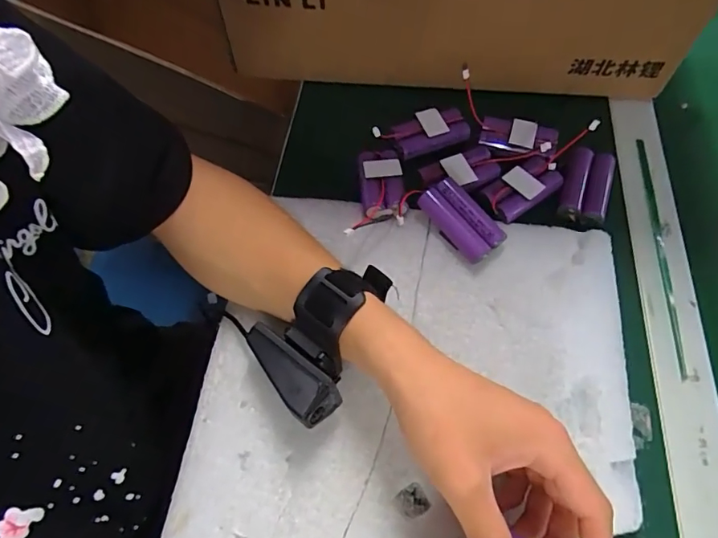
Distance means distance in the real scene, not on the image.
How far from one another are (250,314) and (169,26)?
0.739 m

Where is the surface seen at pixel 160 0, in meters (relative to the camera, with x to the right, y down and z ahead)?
(-0.340, -0.460, 0.806)

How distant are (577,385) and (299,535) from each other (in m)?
0.202

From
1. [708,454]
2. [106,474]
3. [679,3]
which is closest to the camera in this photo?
[106,474]

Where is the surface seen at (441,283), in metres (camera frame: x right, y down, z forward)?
(0.061, 0.011, 0.351)

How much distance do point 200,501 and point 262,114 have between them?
1.734ft

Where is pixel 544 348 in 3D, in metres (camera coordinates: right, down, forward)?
(0.129, 0.055, 0.327)

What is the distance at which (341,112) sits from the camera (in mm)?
544

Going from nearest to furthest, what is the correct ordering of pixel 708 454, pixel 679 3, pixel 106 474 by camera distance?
pixel 106 474, pixel 708 454, pixel 679 3

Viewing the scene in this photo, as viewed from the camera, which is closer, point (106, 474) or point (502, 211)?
point (106, 474)

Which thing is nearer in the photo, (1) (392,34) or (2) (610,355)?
(2) (610,355)

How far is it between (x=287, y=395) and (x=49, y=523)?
0.140 meters

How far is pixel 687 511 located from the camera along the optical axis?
0.938 feet

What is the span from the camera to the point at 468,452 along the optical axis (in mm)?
224

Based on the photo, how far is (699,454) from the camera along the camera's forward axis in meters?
0.304

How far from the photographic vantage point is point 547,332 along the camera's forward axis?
332mm

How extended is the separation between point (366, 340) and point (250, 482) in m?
0.118

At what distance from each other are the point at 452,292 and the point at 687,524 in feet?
0.649

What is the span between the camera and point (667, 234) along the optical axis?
0.383 meters

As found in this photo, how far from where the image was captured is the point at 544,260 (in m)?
0.359

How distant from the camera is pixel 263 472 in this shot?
0.289m

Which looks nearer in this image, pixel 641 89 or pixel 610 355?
pixel 610 355

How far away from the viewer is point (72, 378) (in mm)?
261
